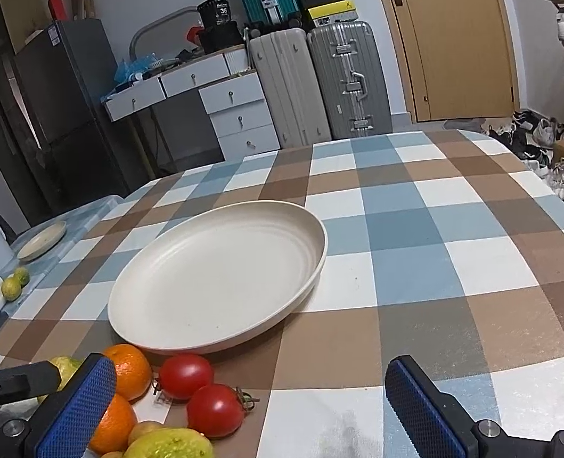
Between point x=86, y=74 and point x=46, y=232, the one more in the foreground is point x=46, y=232.
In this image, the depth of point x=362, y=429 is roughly 14.1 cm.
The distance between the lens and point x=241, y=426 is 15.7 cm.
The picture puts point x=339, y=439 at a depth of 13.9 cm.
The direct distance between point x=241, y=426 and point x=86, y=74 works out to 241.5 cm.
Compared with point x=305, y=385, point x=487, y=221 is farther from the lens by 8.9 cm.
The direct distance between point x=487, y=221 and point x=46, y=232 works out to 115.3 cm.
